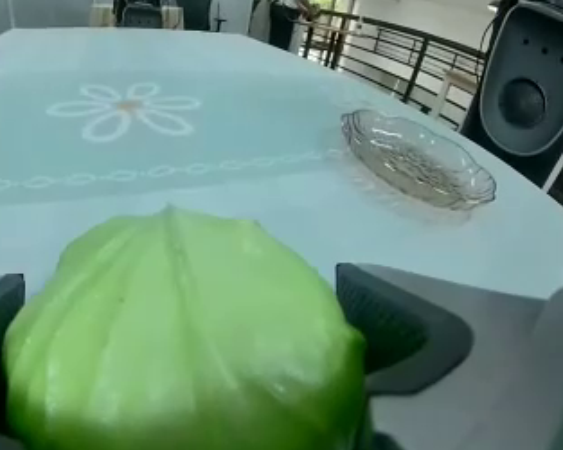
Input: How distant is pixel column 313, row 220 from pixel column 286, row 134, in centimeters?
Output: 12 centimeters
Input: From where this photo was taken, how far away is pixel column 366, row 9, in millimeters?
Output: 3633 millimeters
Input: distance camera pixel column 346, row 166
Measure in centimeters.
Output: 25 centimeters
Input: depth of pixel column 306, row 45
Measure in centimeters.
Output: 322 centimeters
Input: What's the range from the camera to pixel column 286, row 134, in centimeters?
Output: 27 centimeters
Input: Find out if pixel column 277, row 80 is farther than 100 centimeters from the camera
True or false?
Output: false
